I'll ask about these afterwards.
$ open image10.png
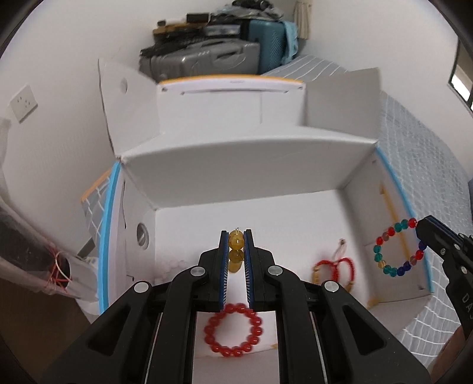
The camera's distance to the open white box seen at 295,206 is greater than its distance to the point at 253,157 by 3.1 in.
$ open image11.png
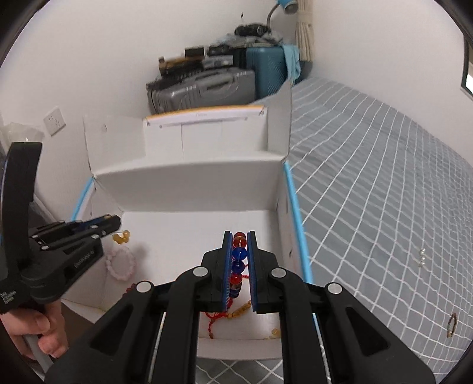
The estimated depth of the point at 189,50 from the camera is 23.0 in.
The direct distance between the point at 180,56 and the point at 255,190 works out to 28.0 in.
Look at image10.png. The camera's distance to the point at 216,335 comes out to 6.9 in.
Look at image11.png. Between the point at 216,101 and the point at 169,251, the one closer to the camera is the point at 169,251.
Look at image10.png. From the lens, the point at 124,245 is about 5.9 in away.
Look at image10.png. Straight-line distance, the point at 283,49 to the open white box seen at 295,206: 35.4 in.
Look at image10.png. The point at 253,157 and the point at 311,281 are 7.2 in apart.
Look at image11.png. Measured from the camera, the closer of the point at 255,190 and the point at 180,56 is the point at 255,190.
